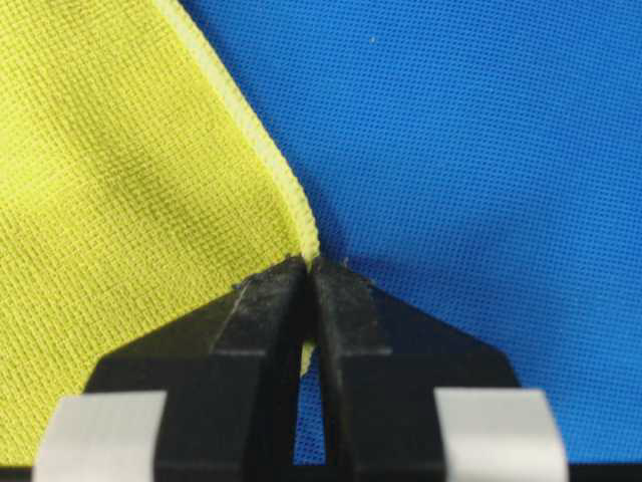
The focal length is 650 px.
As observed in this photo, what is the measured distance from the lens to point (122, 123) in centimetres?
16.9

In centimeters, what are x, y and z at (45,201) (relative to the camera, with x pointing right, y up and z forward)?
(-6.9, 1.3, 16.6)

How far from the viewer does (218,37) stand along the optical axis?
0.568 feet

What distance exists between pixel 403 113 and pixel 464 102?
0.01 meters

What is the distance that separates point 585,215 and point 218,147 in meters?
0.09

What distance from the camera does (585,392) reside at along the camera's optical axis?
6.08 inches

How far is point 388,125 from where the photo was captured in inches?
6.13

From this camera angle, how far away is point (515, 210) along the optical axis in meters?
0.16

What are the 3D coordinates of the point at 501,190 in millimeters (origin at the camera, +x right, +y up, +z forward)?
(44, 14, 155)

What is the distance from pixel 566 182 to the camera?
157 mm

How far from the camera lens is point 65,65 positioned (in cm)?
16.8

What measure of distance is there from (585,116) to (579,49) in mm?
16

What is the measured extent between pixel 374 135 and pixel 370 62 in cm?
1.7

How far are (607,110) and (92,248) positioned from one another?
0.13 metres

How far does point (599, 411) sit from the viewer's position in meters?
0.15

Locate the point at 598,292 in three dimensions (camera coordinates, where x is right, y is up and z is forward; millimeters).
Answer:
(67, -10, 156)

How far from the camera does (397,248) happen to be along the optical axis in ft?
0.51

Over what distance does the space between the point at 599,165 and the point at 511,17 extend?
41 millimetres
